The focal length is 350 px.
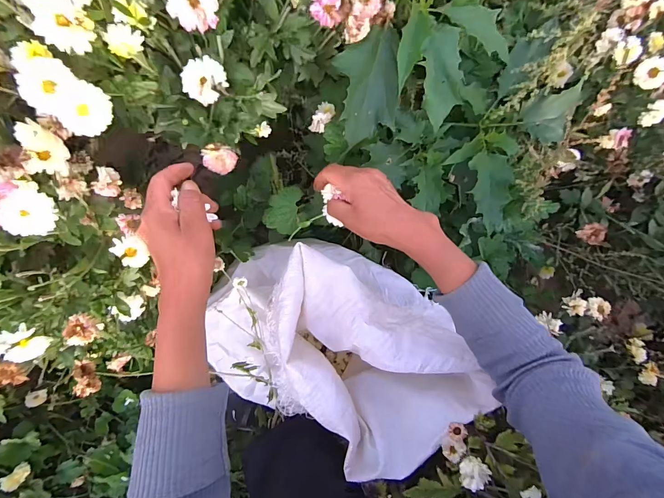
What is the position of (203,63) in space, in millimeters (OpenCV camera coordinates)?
(-124, -178, 339)

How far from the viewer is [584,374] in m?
0.312

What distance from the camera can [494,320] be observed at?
33.8cm

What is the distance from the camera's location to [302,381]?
43.3 cm

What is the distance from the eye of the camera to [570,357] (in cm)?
32.7

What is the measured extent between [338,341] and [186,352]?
0.714ft

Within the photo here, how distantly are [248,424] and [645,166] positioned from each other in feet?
2.932

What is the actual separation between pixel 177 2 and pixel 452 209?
0.487m

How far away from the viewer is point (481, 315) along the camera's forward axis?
0.346m

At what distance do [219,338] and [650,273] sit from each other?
71.5 centimetres

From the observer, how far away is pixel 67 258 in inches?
15.83

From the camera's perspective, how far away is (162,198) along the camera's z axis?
30.5 cm

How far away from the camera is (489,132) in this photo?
576 millimetres

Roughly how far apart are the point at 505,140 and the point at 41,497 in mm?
978

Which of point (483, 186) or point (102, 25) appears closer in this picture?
point (102, 25)

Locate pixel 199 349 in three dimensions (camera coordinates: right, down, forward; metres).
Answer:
(-0.124, 0.094, 0.324)

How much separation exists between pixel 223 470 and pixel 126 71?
1.402ft

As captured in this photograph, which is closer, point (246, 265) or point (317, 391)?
point (317, 391)

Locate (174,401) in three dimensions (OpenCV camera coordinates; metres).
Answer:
(-0.138, 0.134, 0.301)

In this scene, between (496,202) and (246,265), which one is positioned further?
(246,265)

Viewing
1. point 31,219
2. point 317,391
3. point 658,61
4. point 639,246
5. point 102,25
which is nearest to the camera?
point 31,219

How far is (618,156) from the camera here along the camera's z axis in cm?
58.0

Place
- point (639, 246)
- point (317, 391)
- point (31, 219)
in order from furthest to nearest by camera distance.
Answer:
point (639, 246) > point (317, 391) > point (31, 219)
